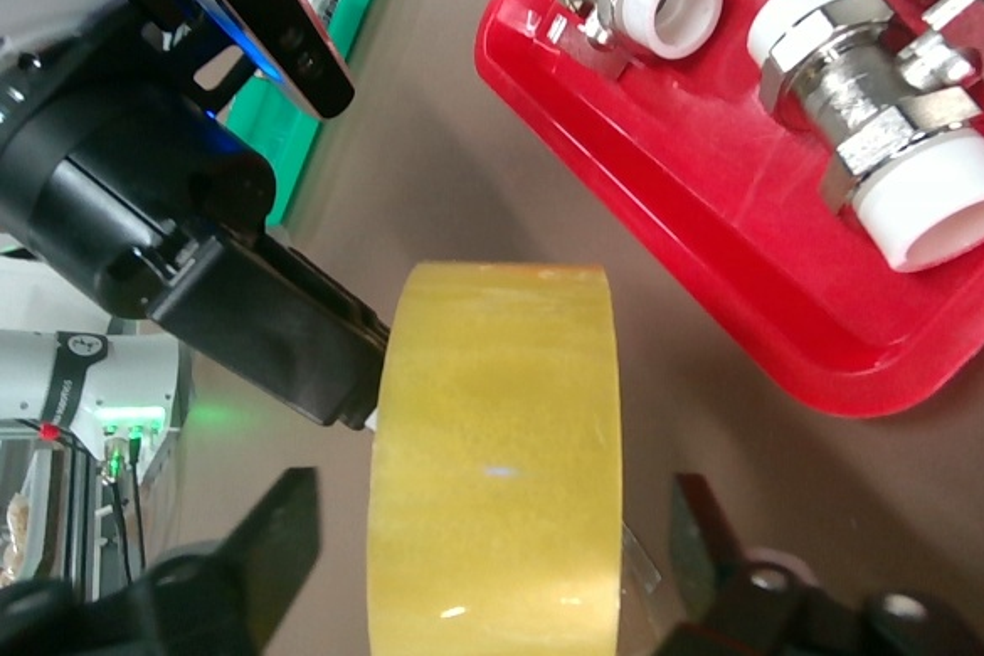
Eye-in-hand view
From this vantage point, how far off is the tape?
I'd say 13.5 cm.
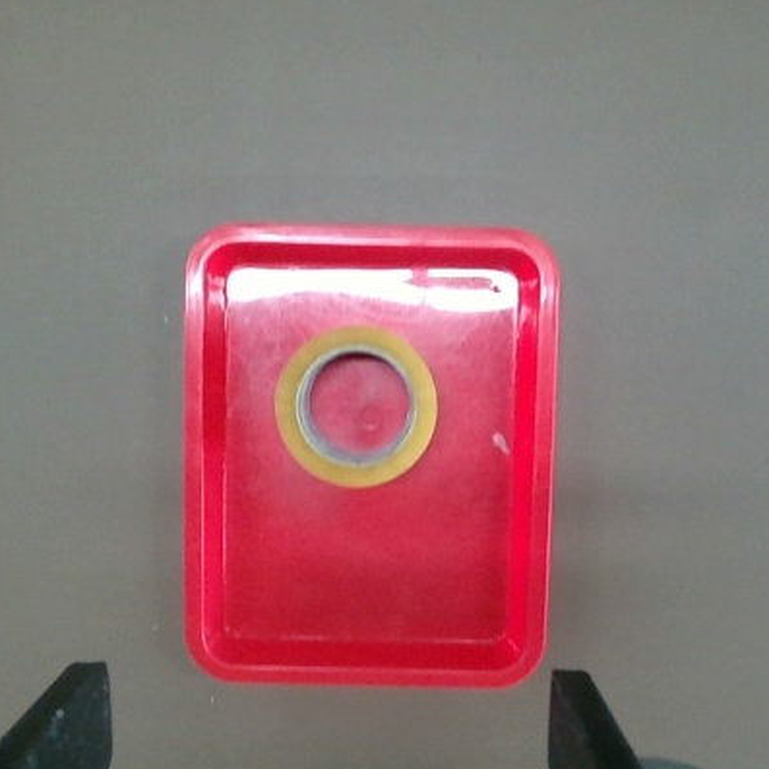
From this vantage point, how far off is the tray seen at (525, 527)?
I'd say 55.6 cm.
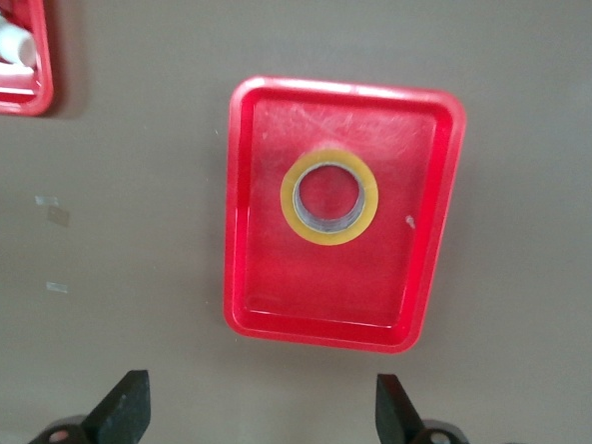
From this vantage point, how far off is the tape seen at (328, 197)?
I'd say 49.3 cm.
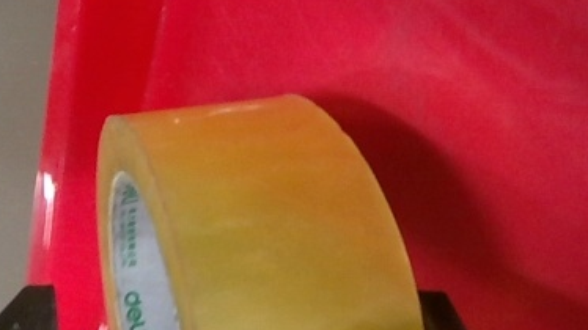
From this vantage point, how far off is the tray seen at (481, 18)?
I'd say 15.4 cm.
